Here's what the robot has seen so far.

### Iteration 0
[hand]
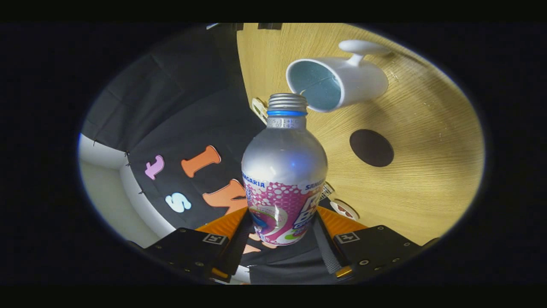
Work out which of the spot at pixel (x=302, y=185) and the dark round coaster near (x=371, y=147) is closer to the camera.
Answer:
The spot at pixel (x=302, y=185).
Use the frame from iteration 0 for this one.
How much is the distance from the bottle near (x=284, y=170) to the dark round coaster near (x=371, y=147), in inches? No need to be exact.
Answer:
About 7 inches.

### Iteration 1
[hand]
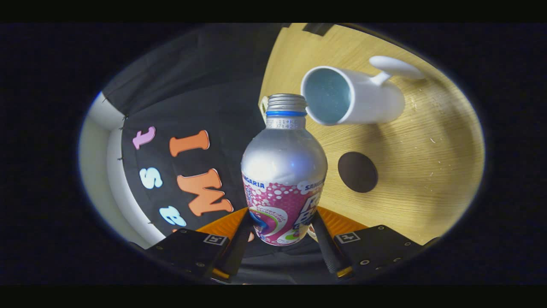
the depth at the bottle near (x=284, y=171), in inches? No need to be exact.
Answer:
About 3 inches.
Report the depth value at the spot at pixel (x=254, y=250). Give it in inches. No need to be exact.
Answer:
About 26 inches.
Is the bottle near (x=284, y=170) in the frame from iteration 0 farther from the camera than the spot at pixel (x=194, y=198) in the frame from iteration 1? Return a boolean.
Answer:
False
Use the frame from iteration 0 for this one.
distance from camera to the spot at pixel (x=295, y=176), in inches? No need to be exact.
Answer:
About 3 inches.

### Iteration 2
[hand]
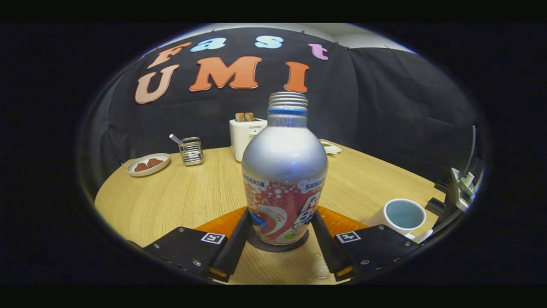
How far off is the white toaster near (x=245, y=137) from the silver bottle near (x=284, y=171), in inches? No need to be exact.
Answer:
About 13 inches.
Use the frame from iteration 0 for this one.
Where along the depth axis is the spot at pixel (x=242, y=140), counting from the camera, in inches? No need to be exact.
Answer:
About 27 inches.
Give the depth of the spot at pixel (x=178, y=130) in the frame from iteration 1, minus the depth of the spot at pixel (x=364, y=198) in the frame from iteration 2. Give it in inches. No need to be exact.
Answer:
12 inches.
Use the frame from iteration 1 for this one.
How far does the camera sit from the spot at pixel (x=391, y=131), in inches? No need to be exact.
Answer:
About 4 inches.
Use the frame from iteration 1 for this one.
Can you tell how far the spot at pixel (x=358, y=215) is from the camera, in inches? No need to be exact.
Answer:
About 8 inches.
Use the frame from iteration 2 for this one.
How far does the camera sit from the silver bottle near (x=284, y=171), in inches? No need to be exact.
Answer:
About 3 inches.
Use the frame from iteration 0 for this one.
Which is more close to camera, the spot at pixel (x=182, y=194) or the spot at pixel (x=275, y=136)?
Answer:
The spot at pixel (x=275, y=136).
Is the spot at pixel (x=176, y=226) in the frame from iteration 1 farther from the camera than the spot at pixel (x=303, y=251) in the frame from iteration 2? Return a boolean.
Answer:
True
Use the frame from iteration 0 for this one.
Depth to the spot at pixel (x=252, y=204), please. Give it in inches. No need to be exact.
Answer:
About 4 inches.
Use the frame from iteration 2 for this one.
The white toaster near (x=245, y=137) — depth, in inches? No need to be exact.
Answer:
About 15 inches.
